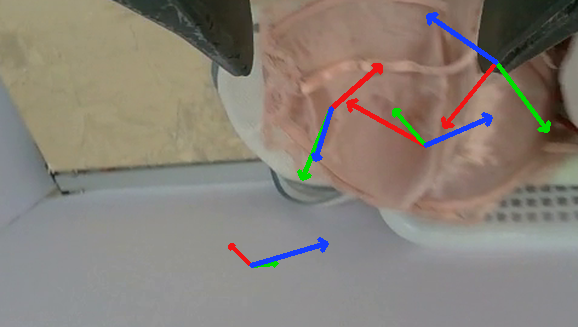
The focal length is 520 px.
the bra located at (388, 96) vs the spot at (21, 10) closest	The bra located at (388, 96).
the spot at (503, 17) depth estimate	11.9 centimeters.
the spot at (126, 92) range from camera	55.4 centimeters.
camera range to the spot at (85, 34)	53.5 centimeters.
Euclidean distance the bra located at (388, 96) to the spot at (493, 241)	13.7 centimeters.
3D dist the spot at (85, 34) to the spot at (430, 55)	37.9 centimeters.
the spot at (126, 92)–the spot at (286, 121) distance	28.5 centimeters.
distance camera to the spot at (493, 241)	35.7 centimeters.
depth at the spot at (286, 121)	32.6 centimeters.
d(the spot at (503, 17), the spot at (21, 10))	55.1 centimeters.
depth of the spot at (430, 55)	28.9 centimeters.
